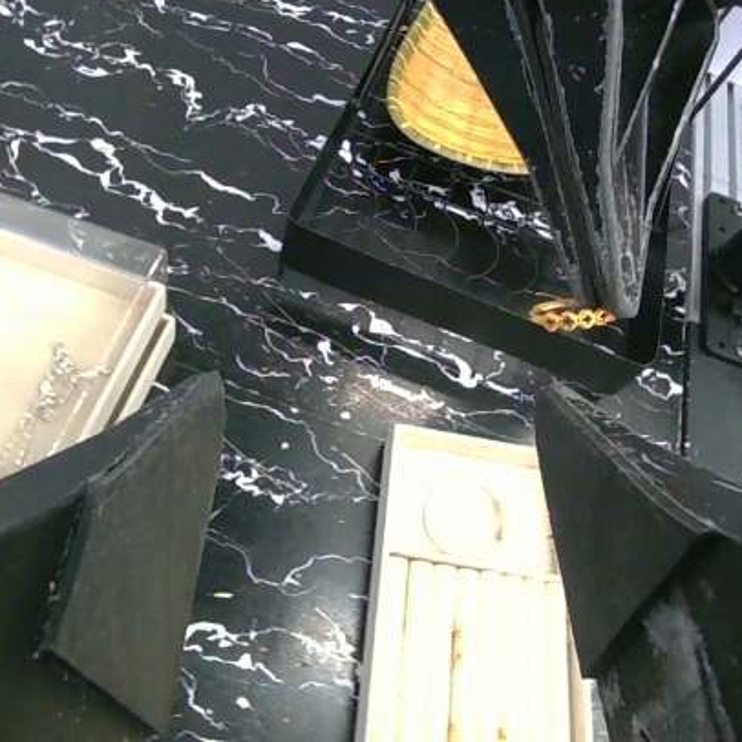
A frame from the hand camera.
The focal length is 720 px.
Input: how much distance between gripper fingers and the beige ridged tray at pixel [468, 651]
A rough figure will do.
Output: roughly 34 cm
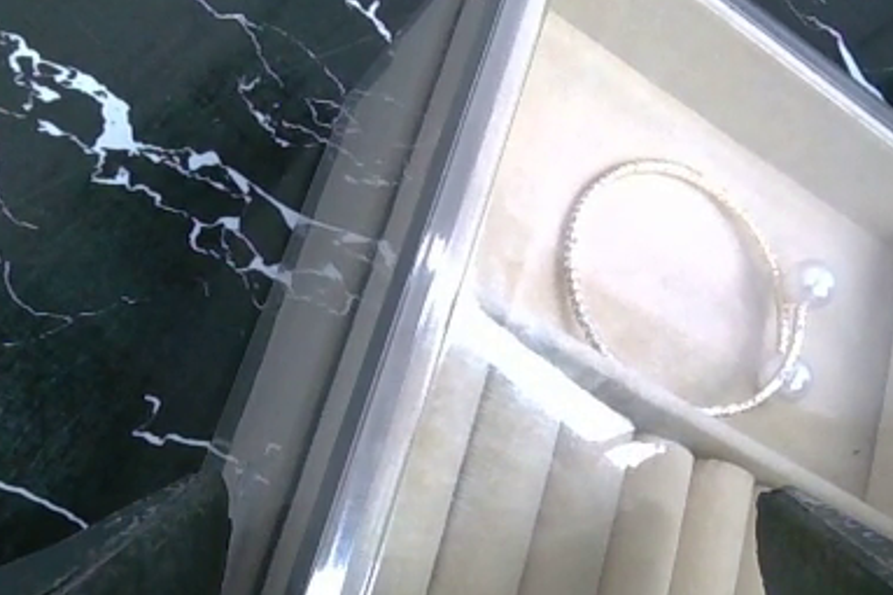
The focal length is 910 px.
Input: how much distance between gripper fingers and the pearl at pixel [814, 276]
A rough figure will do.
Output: roughly 11 cm
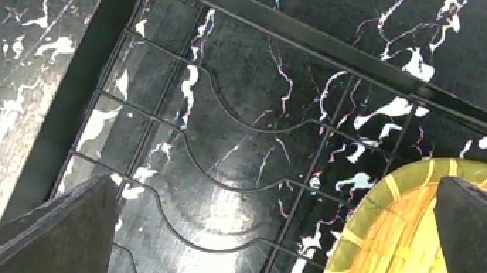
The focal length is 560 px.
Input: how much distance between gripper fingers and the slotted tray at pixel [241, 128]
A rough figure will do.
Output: roughly 18 cm
